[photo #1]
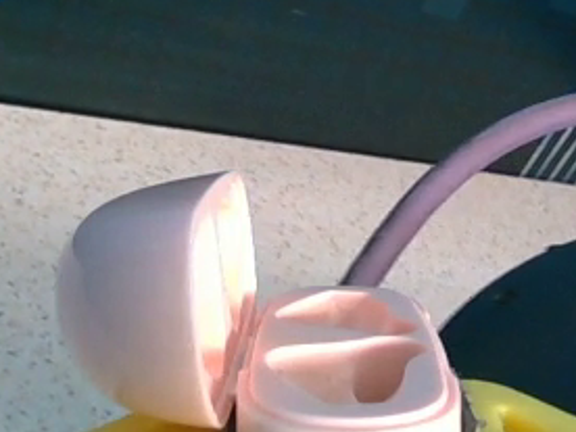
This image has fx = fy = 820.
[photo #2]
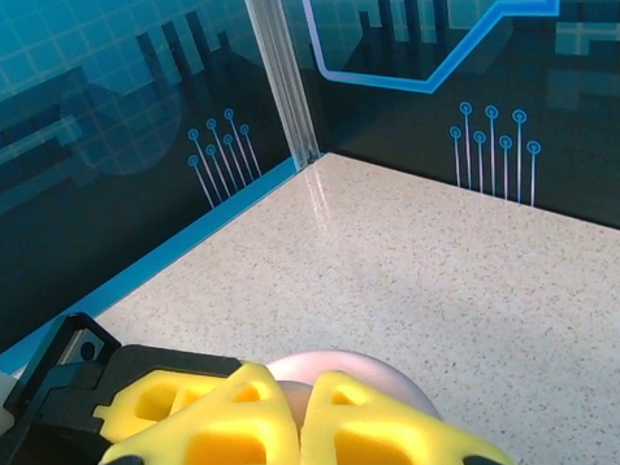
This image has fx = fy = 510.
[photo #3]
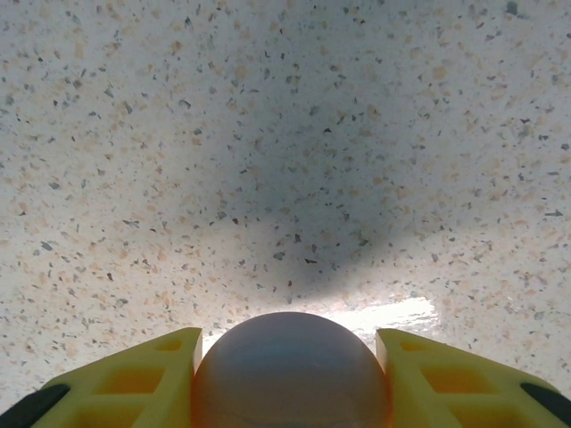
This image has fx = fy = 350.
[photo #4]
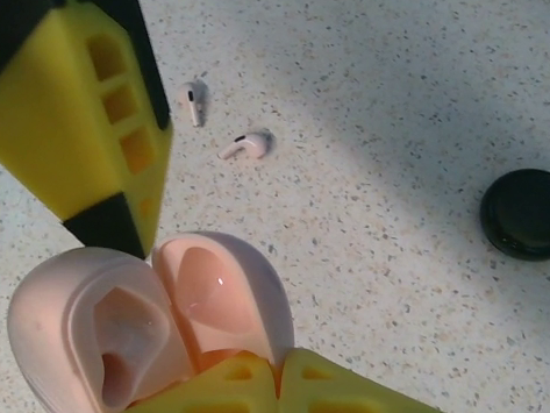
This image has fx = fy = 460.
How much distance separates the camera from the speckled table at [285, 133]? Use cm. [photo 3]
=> ~12.3 centimeters.
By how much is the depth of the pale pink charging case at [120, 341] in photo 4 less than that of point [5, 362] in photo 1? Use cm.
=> 35.1 centimeters.
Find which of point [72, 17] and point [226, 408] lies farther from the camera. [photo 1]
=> Point [72, 17].
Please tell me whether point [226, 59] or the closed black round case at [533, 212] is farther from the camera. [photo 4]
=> Point [226, 59].
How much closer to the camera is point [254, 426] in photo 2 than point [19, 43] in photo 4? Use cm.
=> 2.2 centimeters.
